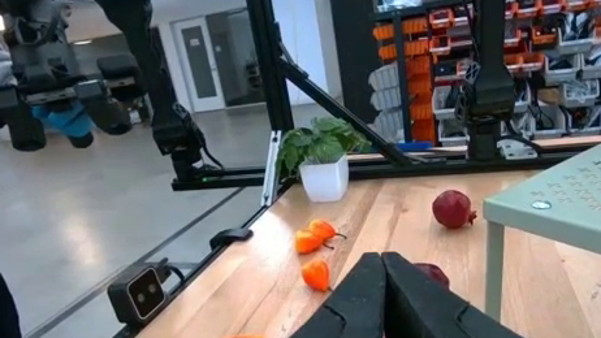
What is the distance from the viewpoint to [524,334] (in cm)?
32.0

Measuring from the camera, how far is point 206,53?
16.477ft

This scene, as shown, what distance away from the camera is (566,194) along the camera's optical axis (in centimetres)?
21.3

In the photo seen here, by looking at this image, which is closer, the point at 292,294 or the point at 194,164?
the point at 292,294

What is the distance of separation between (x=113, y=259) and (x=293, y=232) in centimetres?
247.8

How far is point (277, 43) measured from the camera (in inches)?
30.22

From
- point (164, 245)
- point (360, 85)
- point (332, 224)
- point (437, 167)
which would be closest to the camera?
point (332, 224)

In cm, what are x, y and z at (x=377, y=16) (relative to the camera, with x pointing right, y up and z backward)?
(49.6, 96.7, -269.4)

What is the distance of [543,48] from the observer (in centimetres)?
207.1

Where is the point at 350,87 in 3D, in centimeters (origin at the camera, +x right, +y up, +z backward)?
(51.0, 81.1, -424.5)

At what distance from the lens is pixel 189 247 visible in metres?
2.736

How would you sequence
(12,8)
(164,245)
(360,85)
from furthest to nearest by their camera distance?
(360,85)
(164,245)
(12,8)

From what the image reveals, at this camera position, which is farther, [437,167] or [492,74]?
[437,167]

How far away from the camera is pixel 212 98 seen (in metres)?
5.139

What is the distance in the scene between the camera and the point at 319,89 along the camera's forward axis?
0.763 m

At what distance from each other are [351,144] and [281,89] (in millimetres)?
178

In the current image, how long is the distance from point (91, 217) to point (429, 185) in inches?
141.18

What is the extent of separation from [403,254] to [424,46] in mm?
2328

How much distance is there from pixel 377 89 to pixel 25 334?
2.418m

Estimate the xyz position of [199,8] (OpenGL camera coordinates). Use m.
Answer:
(-1.105, 1.777, -4.892)

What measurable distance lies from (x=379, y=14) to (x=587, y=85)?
1285 mm

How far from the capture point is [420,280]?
0.083 m
